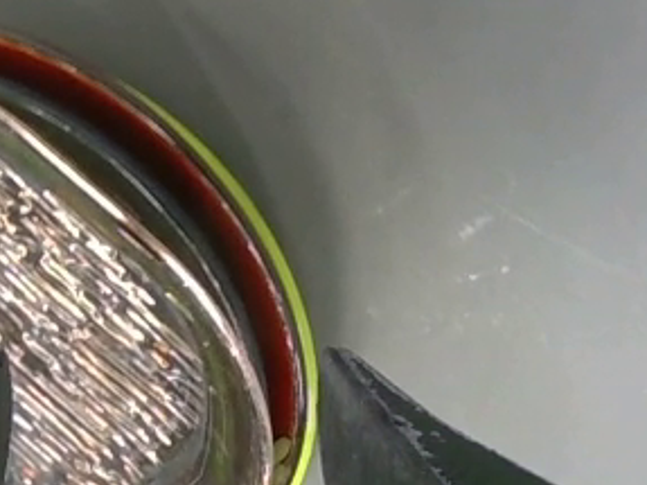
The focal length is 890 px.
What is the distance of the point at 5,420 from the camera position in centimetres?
13.9

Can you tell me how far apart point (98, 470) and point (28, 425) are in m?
0.020

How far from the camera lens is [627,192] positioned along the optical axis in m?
0.176

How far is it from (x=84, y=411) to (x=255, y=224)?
6.0 centimetres

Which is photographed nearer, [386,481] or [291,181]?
[386,481]

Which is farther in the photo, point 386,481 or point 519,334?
point 519,334

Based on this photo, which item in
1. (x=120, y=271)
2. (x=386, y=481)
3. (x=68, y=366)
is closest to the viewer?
(x=386, y=481)

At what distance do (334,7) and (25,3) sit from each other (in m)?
0.071

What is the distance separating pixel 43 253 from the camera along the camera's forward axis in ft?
0.562

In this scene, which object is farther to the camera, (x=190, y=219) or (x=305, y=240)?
(x=305, y=240)

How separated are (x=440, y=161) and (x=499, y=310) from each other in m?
0.034

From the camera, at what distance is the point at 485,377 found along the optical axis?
0.653 feet

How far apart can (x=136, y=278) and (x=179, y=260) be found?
0.038 ft

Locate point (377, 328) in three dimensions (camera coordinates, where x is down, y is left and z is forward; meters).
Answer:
(0.019, -0.011, 0.201)

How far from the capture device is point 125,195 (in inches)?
6.21

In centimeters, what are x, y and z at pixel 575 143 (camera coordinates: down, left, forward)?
(-1.9, -4.6, 17.4)

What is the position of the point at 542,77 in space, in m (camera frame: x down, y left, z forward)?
(-0.030, -0.040, 0.171)

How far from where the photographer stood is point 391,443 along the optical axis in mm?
104

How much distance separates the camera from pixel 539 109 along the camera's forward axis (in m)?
0.174

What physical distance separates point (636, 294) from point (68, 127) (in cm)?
11.4

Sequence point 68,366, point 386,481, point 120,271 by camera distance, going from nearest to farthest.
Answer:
point 386,481, point 120,271, point 68,366

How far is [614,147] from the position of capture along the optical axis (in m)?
0.173

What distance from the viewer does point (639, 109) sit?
169 mm
